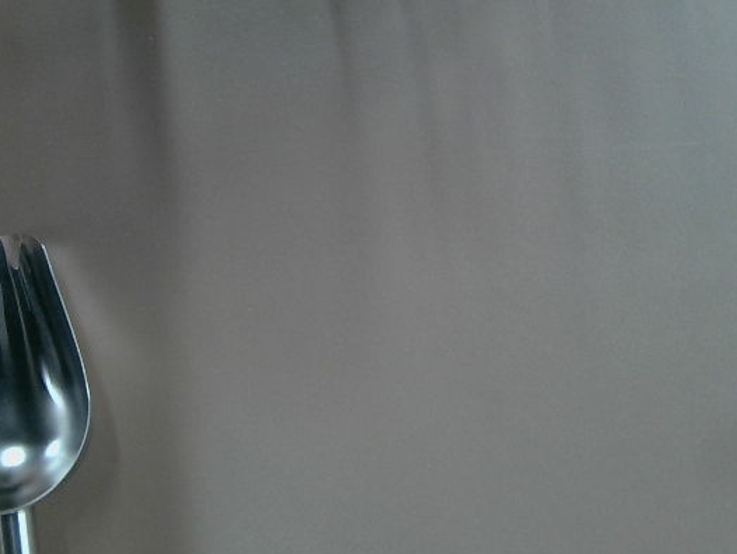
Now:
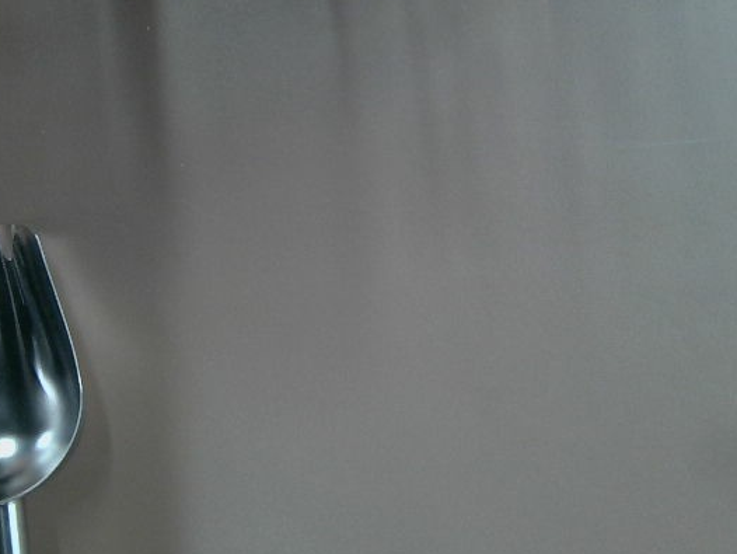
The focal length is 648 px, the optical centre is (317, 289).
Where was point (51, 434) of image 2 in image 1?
[59, 442]
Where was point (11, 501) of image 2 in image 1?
[21, 510]
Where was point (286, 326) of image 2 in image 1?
[291, 331]
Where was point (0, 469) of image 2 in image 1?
[9, 477]
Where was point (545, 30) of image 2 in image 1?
[546, 34]
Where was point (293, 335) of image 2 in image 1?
[299, 341]
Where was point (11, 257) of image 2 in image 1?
[18, 266]
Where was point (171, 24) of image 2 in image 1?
[174, 33]
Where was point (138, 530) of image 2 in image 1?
[146, 537]
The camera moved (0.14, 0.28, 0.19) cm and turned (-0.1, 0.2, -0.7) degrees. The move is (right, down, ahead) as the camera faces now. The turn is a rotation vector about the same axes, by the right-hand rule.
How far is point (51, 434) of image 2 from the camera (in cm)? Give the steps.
Match in image 1: (59, 442)
Lens distortion: small
With the camera's turn undone = (59, 442) rotated by (0.1, -0.2, 0.7) degrees = (55, 438)
Disparity in x = 55 - 51 = 4 px, too small to triangulate
Depth by eye: about 33.8 cm
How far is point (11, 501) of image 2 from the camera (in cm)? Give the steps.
Match in image 1: (21, 510)
Lens distortion: small
With the camera's turn undone = (21, 510) rotated by (0.1, -0.2, 0.7) degrees = (16, 505)
Disparity in x = 16 - 11 = 5 px, too small to triangulate
Depth by eye: about 33.0 cm
